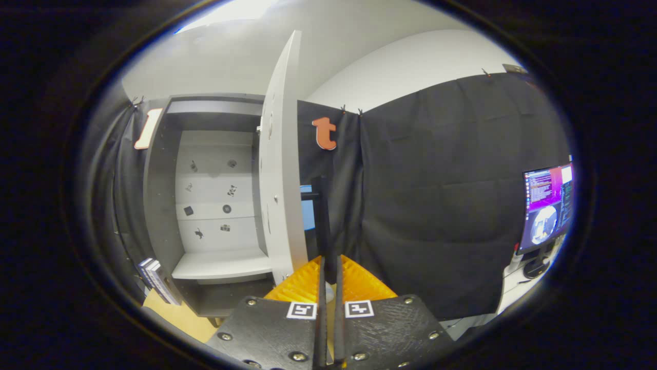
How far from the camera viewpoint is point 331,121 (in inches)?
49.23

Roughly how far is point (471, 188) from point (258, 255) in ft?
3.591

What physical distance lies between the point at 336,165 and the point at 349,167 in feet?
0.324

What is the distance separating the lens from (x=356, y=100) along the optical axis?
149.6 cm

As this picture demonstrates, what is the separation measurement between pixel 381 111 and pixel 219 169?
1.215 m

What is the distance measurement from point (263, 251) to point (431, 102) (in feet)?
4.496

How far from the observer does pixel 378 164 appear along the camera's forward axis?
119.8 centimetres

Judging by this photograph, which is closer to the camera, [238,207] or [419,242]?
[238,207]

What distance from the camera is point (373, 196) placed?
1222 millimetres

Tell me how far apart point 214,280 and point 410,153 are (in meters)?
1.368

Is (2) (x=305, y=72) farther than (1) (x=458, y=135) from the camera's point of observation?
Yes

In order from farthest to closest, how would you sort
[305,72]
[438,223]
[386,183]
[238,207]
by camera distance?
[305,72], [386,183], [438,223], [238,207]

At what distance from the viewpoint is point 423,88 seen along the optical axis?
937 mm

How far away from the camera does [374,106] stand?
1.320m

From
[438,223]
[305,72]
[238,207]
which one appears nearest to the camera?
[238,207]

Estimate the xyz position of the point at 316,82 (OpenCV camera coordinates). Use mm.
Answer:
(-241, -1884, 2022)

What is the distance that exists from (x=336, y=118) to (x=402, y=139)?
583mm

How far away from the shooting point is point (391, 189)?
1110mm

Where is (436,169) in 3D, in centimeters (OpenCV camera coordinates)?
(61.4, -15.2, 85.8)

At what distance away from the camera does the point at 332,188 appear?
1231 mm

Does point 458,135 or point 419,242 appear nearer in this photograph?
point 458,135

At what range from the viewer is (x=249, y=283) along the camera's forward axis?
0.615 metres

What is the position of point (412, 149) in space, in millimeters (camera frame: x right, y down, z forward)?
(521, -313, 981)
